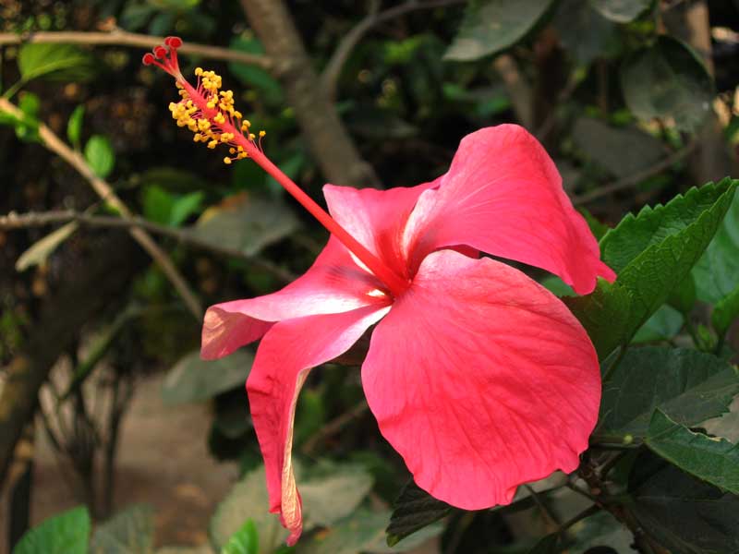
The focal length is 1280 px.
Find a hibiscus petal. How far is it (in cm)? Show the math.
Pixel: (480, 381)
Opposite edges: (430, 254), (521, 483)
Apparent size = √((521 - 430)² + (483 - 254)²) = 246 px
True size ≈ 5.0 cm
Distance from the camera = focal length · true size / apparent size = 1280 · 5.0 / 246 = 26.0 cm
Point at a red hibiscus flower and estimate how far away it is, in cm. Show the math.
Pixel: (429, 316)
Opposite edges: (148, 61), (587, 434)
Apparent size = √((587 - 148)² + (434 - 61)²) = 576 px
True size ≈ 12.3 cm
Distance from the camera = focal length · true size / apparent size = 1280 · 12.3 / 576 = 27.3 cm
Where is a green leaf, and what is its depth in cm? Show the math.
Pixel: (651, 258)
Opposite edges: (588, 332), (723, 179)
Apparent size = √((723 - 588)² + (332 - 179)²) = 204 px
True size ≈ 4.4 cm
Distance from the camera = focal length · true size / apparent size = 1280 · 4.4 / 204 = 27.6 cm
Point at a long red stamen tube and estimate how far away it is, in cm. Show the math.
Pixel: (274, 170)
Opposite edges: (154, 52), (402, 292)
Apparent size = √((402 - 154)² + (292 - 52)²) = 345 px
True size ≈ 8.3 cm
Distance from the camera = focal length · true size / apparent size = 1280 · 8.3 / 345 = 30.8 cm
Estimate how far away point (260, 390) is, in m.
0.286
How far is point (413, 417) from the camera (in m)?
0.260
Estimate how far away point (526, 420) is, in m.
0.253
